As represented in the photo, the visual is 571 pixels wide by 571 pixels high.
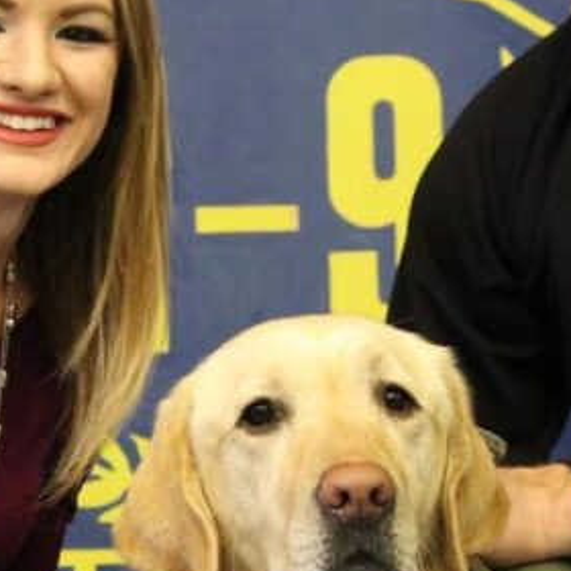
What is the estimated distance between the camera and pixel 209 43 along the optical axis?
3.22 metres

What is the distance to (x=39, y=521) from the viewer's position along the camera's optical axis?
2.50 meters

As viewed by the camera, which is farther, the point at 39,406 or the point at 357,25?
the point at 357,25

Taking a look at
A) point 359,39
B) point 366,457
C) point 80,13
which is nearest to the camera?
point 366,457

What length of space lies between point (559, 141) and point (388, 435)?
64 centimetres

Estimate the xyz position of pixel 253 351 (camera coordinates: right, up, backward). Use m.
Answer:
(-0.03, -0.07, -2.09)

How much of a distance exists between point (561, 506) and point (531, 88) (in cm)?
67

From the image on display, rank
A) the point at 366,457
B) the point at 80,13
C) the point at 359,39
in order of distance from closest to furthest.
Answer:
the point at 366,457 < the point at 80,13 < the point at 359,39

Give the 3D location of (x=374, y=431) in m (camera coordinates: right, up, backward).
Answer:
(0.08, -0.14, -2.00)

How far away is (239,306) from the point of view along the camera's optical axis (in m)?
3.25

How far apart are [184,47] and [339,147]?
286 millimetres

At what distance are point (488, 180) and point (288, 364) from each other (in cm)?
58

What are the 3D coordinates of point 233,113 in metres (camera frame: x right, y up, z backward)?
(-0.08, 0.27, -3.23)

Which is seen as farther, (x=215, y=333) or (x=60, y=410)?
(x=215, y=333)

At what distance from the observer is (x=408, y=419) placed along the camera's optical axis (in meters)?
2.08

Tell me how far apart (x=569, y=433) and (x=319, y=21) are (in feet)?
2.45

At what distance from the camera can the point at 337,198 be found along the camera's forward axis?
324 cm

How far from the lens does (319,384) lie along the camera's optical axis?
2045 millimetres

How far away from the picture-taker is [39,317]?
250 centimetres

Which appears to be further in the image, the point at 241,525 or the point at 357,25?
the point at 357,25

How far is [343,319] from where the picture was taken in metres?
2.14

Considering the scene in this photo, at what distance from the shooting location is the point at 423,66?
3.23 metres

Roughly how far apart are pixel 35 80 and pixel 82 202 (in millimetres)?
296
